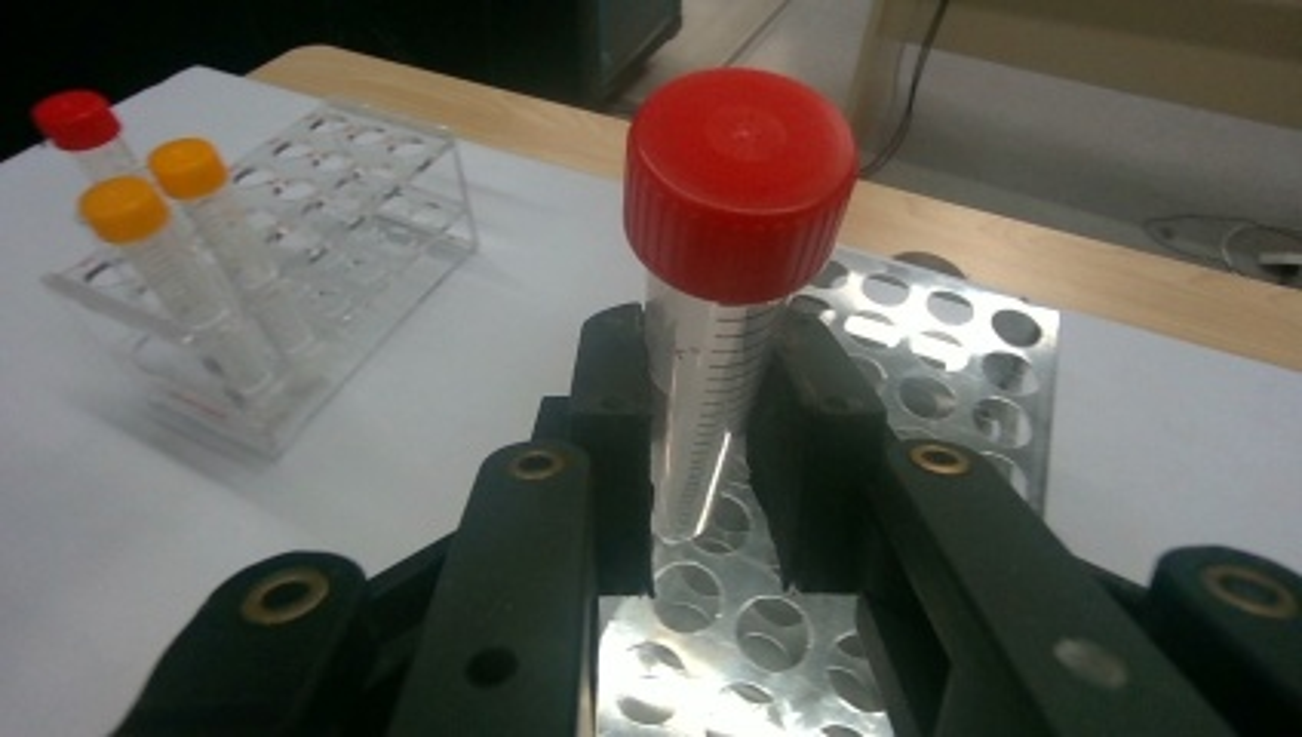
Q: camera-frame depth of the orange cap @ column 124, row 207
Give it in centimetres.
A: About 20.1 cm from the camera.
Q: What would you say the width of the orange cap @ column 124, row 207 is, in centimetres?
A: Around 2.0 cm, I'd say.
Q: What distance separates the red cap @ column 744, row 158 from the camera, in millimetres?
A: Somewhere near 54 mm.
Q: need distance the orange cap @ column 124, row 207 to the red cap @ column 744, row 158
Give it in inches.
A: Approximately 8.8 in.
